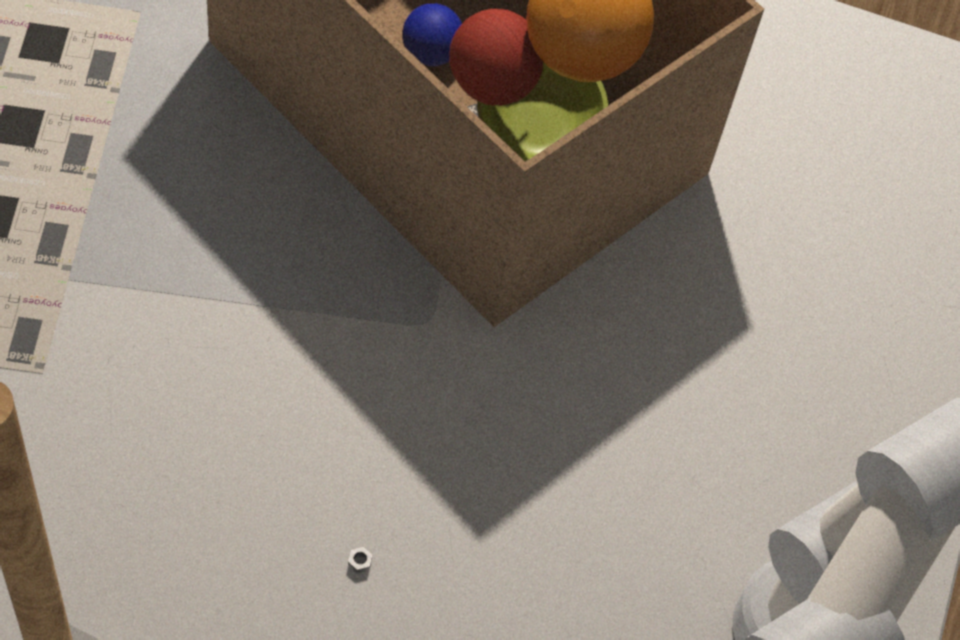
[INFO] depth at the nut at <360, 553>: 109 cm
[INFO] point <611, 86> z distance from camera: 129 cm
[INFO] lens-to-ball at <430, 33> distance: 125 cm
